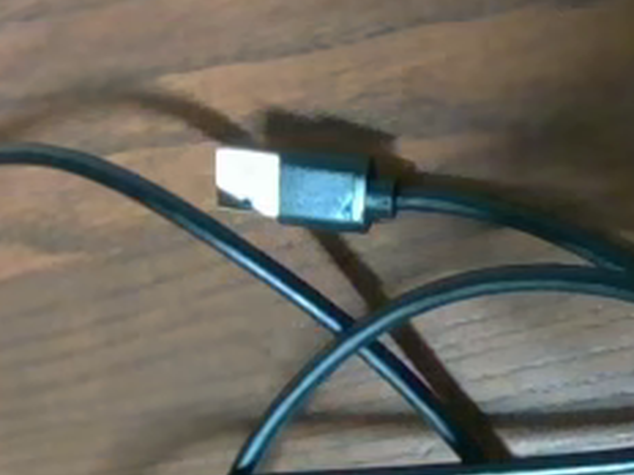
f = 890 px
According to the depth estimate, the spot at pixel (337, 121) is 7.1 inches from the camera.
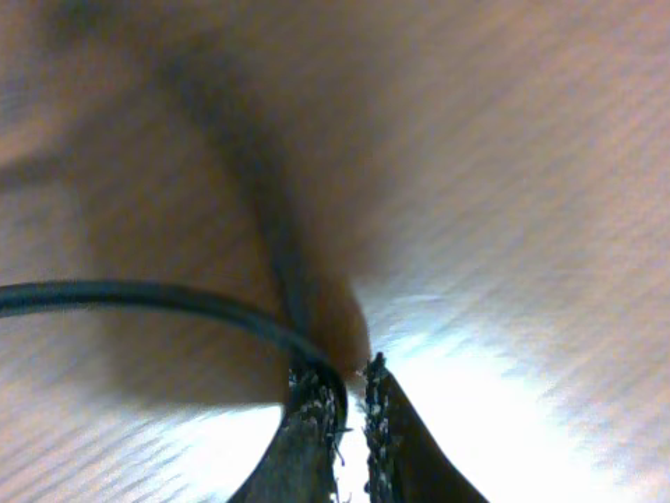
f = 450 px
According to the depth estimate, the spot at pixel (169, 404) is 3.9 inches from the camera.
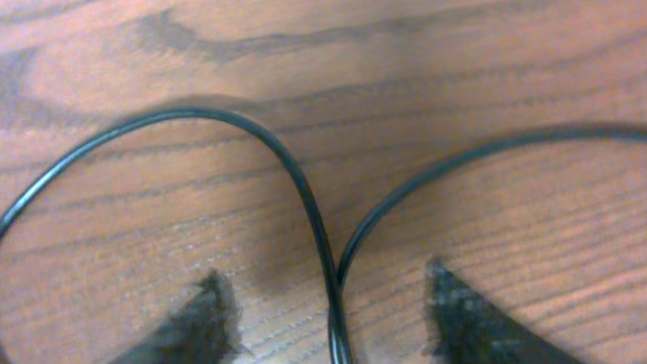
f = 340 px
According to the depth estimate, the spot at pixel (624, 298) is 5.2 inches from the camera.
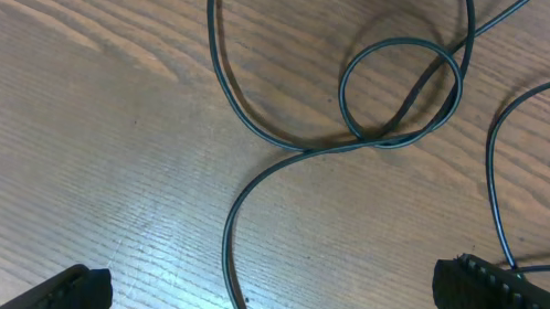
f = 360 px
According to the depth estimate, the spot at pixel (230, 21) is 10.4 inches from the camera.
